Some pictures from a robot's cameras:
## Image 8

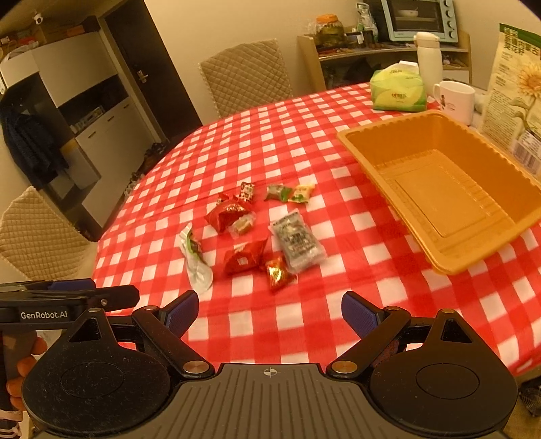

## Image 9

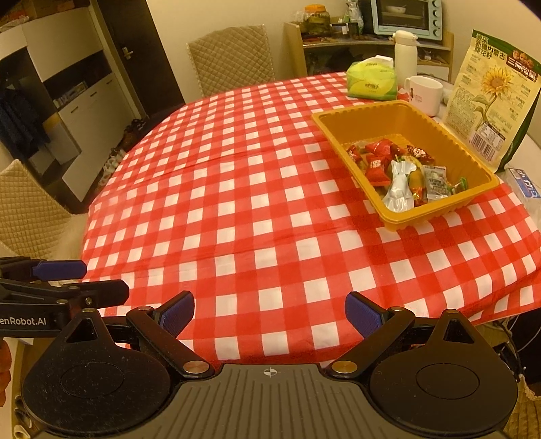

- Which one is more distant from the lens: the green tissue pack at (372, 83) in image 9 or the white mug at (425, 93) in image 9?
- I think the green tissue pack.
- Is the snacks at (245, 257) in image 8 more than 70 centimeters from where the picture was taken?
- no
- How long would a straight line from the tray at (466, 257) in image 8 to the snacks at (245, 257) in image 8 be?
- I get 24.1 centimeters.
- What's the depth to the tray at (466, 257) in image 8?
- It's about 16.8 centimeters away.
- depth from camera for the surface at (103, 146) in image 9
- 215.5 centimeters from the camera.
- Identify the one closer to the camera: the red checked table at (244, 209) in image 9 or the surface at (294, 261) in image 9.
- The surface at (294, 261) in image 9 is the nearer one.
